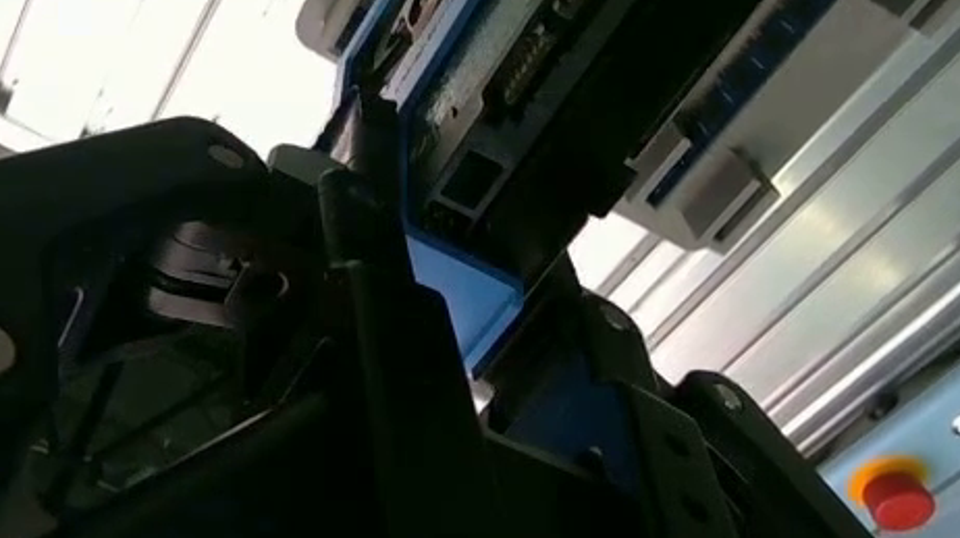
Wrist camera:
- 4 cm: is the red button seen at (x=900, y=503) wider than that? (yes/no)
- no
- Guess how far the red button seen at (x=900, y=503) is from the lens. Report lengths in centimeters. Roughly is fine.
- about 39 cm
